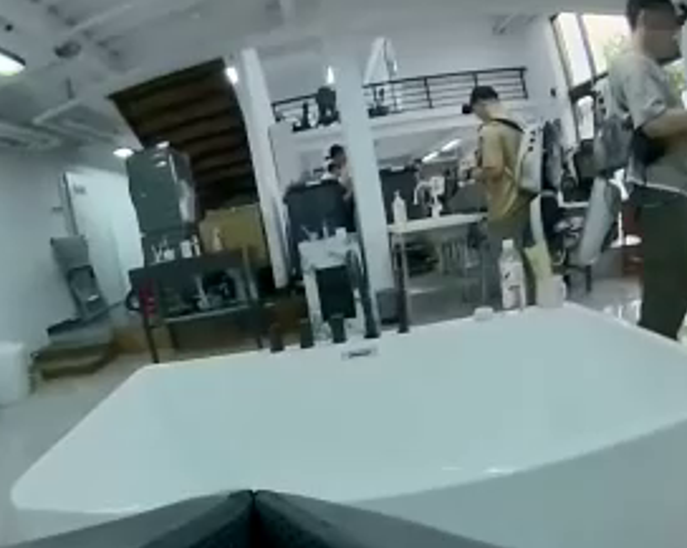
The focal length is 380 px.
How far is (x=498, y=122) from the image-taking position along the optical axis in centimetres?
231.1

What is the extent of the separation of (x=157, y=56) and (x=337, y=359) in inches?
139.64

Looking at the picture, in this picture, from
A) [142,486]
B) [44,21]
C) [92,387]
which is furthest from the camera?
[92,387]

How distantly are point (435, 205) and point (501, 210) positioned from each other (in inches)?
40.97

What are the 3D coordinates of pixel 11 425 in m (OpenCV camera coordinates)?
(-2.273, 1.042, 1.878)

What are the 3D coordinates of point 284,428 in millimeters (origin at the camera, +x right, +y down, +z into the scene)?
(-133, 368, 851)

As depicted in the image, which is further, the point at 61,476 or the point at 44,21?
the point at 44,21

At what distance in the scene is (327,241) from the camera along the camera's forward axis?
9.410ft

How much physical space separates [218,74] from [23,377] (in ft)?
11.320

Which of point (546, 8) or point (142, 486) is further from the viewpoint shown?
point (546, 8)

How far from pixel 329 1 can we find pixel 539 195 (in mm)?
2374

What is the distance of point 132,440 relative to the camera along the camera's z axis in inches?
34.50

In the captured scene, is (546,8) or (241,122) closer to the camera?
(546,8)

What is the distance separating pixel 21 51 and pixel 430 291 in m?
3.934

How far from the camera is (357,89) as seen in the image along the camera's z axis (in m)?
3.160

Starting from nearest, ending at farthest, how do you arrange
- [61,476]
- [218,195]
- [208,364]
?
1. [61,476]
2. [208,364]
3. [218,195]

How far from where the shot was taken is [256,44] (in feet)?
10.181

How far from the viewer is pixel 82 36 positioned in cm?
233.1

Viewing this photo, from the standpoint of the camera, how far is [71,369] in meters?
2.871

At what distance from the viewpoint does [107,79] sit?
2.899 metres

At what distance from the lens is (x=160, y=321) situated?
9.816 ft

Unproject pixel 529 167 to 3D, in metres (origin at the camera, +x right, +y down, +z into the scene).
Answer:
(1.122, -0.637, 2.232)

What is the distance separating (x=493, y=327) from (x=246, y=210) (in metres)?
2.692
